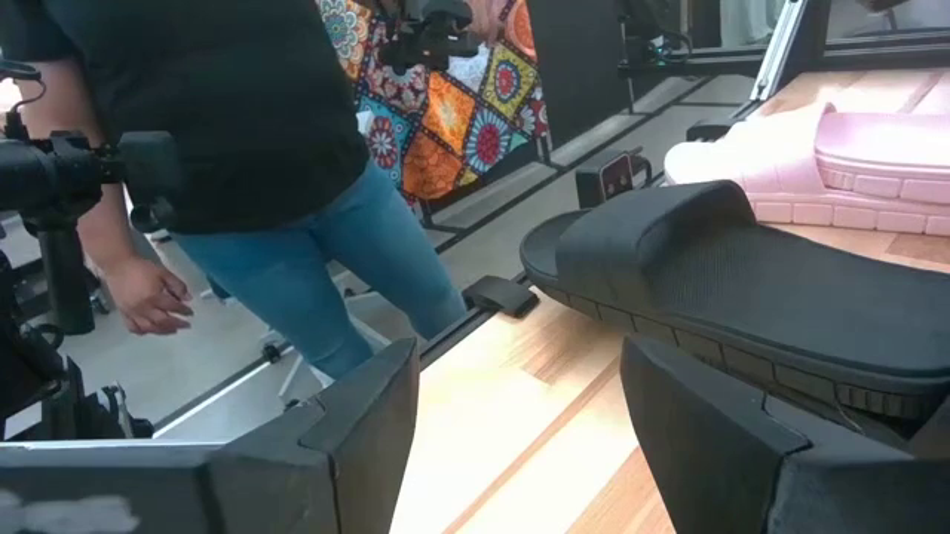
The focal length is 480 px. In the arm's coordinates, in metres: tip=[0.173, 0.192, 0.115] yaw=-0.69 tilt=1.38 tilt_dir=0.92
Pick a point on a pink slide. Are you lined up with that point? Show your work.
Pink slide: at (829, 168)
Spot straight below the gripper: below the picture
Gap right in the picture ≈ 0.230 m
Gap up in the picture ≈ 0.251 m
Picture right, in the arm's axes = (cos(yaw), sin(yaw)) = (cos(-0.69), sin(-0.69)) = (0.771, -0.637)
Picture up, in the arm's axes = (-sin(yaw), cos(yaw)) = (0.637, 0.771)
Move = gap right · picture right + gap up · picture up = 0.230 · (0.771, -0.637) + 0.251 · (0.637, 0.771) = (0.337, 0.047) m
New position = tip + move = (0.173, 0.192) + (0.337, 0.047) = (0.510, 0.239) m
Distance to move = √(0.337² + 0.047²) = 0.340 m
Lined up (within 0.02 m)? 0.340 ≥ 0.02, so no
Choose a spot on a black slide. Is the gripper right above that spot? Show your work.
Black slide: at (820, 321)
Spot straight below the gripper: below the picture
Gap right in the picture ≈ 0.124 m
Gap up in the picture ≈ 0.082 m
Picture right, in the arm's axes = (cos(yaw), sin(yaw)) = (cos(-0.69), sin(-0.69)) = (0.771, -0.637)
Picture up, in the arm's axes = (-sin(yaw), cos(yaw)) = (0.637, 0.771)
Move = gap right · picture right + gap up · picture up = 0.124 · (0.771, -0.637) + 0.082 · (0.637, 0.771) = (0.148, -0.016) m
New position = tip + move = (0.173, 0.192) + (0.148, -0.016) = (0.321, 0.176) m
Distance to move = √(0.148² + (-0.016)²) = 0.149 m
Lined up (within 0.02 m)? 0.149 ≥ 0.02, so no
